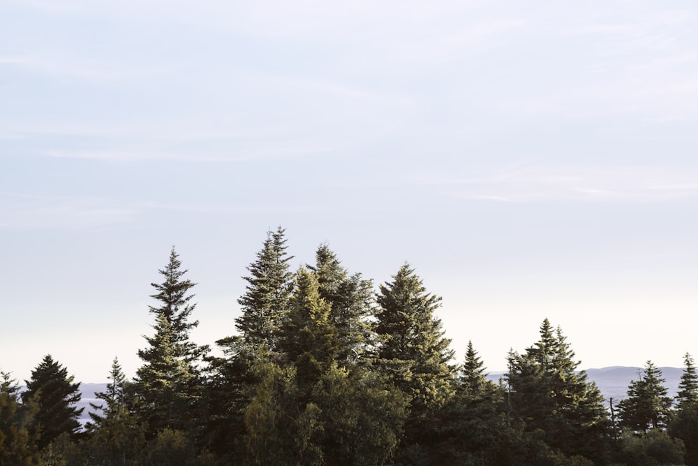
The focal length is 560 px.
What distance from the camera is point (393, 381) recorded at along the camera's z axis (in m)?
52.4

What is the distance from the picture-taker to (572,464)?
5806 centimetres

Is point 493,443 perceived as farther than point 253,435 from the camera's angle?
Yes

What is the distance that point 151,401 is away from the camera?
179ft

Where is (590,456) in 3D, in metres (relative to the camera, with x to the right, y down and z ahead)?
(30.82, 28.46, 71.31)

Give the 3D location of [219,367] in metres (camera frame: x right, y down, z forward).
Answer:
(-12.43, 12.93, 53.72)

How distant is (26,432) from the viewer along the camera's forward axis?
25406 millimetres

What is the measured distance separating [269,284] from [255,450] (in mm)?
26262

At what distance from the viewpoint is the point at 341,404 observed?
126 ft

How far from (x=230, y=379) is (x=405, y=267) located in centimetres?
2119

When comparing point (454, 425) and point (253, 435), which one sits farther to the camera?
point (454, 425)

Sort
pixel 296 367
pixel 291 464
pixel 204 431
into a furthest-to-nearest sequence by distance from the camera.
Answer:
pixel 204 431, pixel 296 367, pixel 291 464

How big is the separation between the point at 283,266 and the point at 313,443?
29523 mm

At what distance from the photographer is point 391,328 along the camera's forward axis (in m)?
56.9

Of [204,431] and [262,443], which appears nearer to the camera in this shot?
[262,443]

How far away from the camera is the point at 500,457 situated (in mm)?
58344

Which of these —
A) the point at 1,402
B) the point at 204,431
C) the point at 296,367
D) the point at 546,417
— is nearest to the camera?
the point at 1,402

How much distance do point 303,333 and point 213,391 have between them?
15.2 m

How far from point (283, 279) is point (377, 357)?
1533 cm

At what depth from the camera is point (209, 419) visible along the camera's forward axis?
5194 cm

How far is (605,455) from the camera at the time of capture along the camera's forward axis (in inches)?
2729

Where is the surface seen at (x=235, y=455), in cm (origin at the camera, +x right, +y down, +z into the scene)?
(-869, 1700, 4288)

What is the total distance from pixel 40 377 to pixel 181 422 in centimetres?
2970
